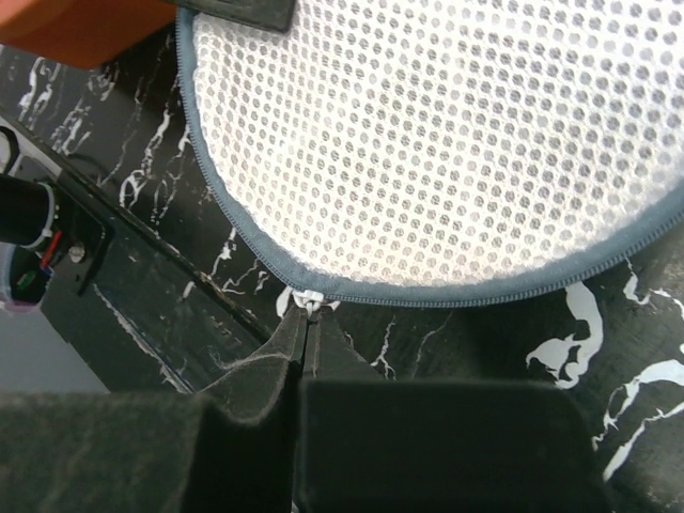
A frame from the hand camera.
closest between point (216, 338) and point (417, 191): point (417, 191)
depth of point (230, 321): 0.318 m
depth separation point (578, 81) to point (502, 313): 0.112 m
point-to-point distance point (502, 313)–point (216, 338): 0.194 m
